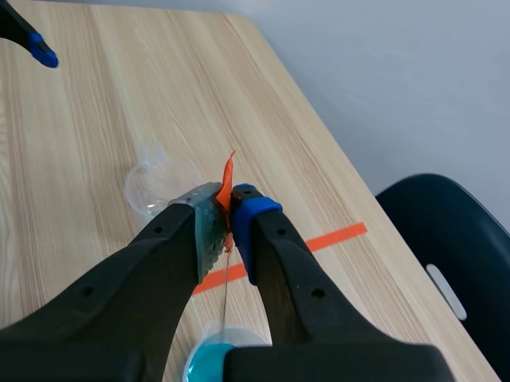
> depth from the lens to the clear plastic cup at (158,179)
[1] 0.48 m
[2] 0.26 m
1
